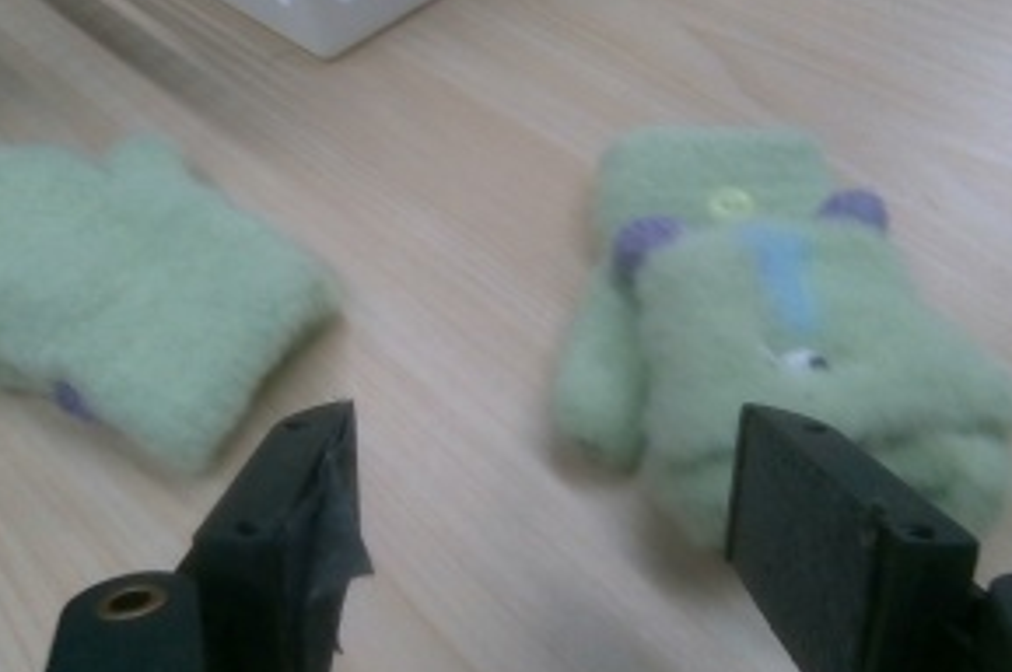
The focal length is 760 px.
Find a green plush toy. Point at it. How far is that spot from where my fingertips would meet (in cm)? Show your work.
Where the fingertips would meet: pixel (534, 450), depth ≈ 11.2 cm
Green plush toy: pixel (751, 306), depth ≈ 14.8 cm
Ahead = object depth - fingertip depth = 14.8 - 11.2 = 3.6 cm
Right of the fingertips ≈ 4.5 cm
Down from the fingertips ≈ -2.6 cm
Distance = √(ahead² + right² + down²) = √(3.6² + 4.5² + (-2.6)²) = 6.3 cm
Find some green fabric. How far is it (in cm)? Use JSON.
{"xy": [61, 274], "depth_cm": 16.7}
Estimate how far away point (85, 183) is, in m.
0.188
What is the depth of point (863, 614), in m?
0.072
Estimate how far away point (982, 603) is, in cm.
6.7
